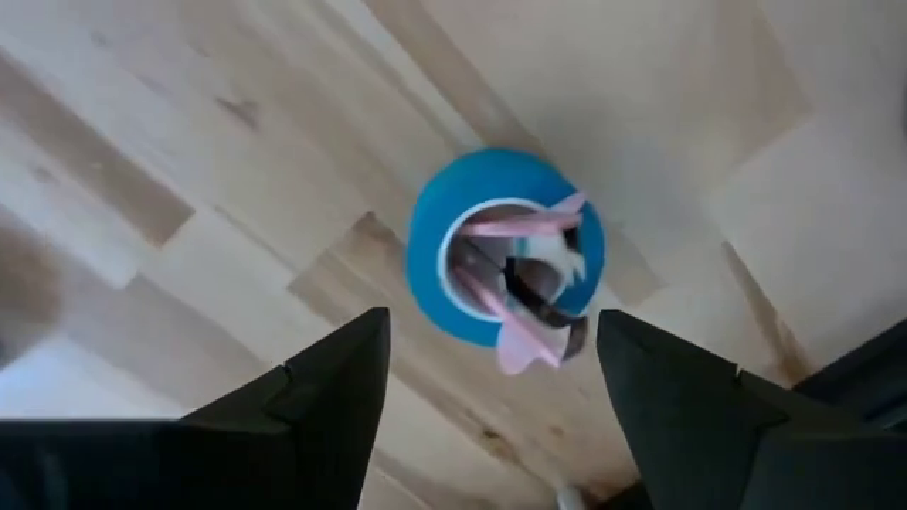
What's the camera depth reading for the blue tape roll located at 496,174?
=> Approximately 144 mm.
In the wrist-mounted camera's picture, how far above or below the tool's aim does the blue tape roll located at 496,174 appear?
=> Up 31 mm.
